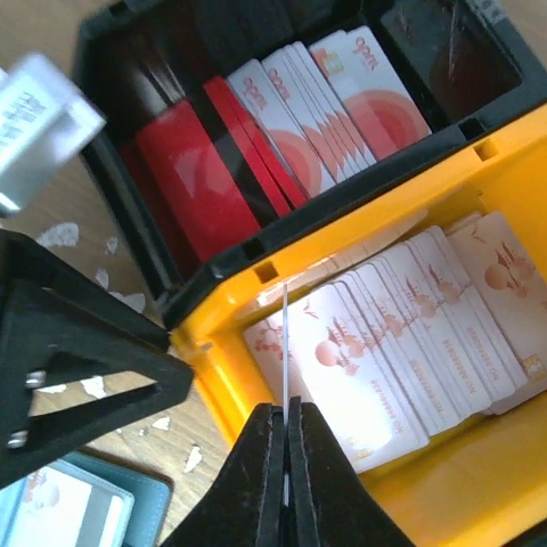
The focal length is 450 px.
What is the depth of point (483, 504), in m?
0.17
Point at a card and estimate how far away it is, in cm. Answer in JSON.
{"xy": [541, 336], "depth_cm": 21.2}
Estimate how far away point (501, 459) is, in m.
0.19
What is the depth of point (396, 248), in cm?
21.1
